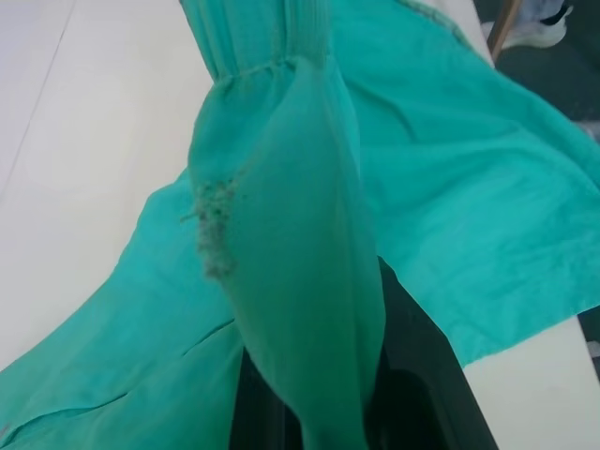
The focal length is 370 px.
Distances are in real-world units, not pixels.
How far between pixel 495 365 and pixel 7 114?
15.84 inches

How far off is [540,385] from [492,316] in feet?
0.114

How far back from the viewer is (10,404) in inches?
7.82

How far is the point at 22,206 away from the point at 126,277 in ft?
0.375

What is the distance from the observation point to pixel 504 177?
0.187 m

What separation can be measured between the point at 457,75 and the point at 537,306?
0.140 m

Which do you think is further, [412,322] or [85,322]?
[85,322]

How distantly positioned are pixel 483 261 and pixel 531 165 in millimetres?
56

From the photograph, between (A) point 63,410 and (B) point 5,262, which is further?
(B) point 5,262

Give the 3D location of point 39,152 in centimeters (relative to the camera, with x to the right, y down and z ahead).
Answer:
(-20.7, -5.8, 28.8)

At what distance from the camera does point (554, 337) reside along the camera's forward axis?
17.2cm

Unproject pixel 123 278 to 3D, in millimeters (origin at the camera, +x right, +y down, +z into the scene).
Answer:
(-110, 33, 227)

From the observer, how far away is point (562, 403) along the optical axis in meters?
0.160

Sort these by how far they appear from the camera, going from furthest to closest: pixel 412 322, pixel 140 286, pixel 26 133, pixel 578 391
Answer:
pixel 26 133
pixel 140 286
pixel 578 391
pixel 412 322

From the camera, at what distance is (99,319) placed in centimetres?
21.4

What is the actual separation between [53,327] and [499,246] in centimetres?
25.5

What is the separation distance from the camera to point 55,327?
0.218m

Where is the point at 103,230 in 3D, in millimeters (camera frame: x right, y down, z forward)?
(-133, 3, 246)

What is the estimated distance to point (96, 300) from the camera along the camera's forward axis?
0.229 m

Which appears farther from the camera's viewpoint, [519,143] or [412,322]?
[519,143]

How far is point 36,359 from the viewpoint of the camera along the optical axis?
0.706ft

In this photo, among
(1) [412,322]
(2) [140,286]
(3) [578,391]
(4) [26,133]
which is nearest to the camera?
(1) [412,322]

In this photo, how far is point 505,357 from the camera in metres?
0.171
